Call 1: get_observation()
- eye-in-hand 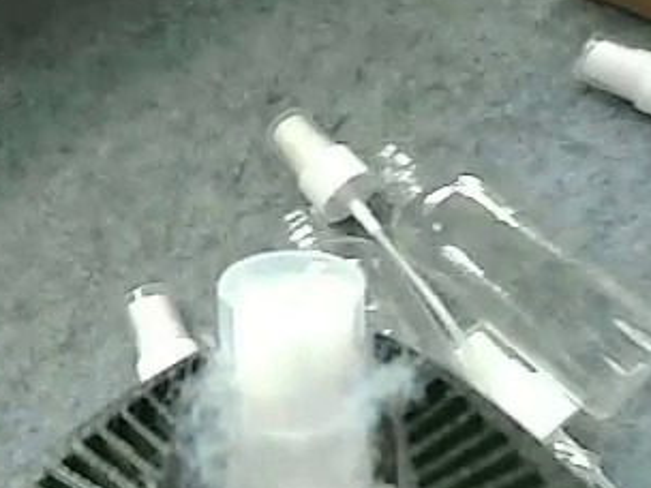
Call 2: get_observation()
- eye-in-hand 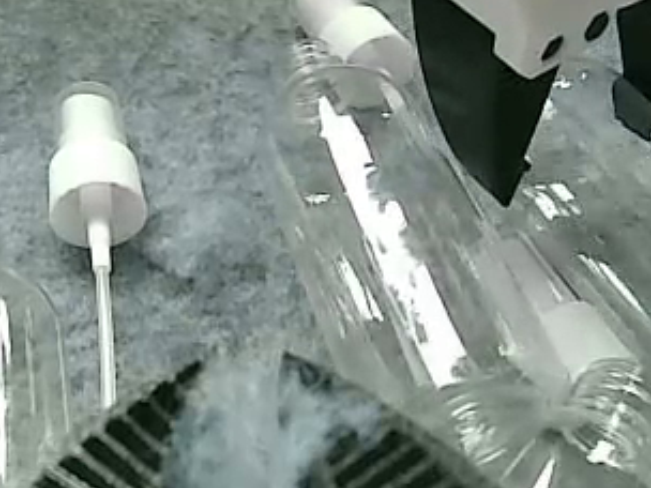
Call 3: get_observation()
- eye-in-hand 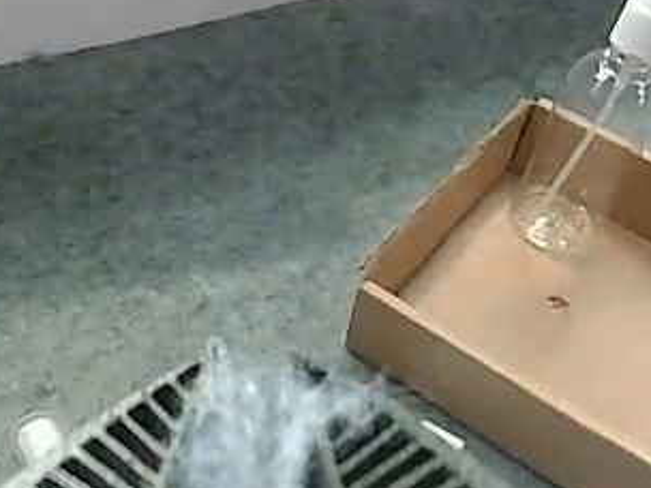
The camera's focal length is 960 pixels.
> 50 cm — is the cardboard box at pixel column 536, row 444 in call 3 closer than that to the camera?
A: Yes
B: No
A
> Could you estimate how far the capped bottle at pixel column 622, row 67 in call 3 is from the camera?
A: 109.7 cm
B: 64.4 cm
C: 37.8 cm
C
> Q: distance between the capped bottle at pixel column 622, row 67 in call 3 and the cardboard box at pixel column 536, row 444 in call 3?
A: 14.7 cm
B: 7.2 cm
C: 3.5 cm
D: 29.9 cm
A
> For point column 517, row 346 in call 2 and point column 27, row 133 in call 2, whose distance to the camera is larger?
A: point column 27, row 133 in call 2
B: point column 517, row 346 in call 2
A
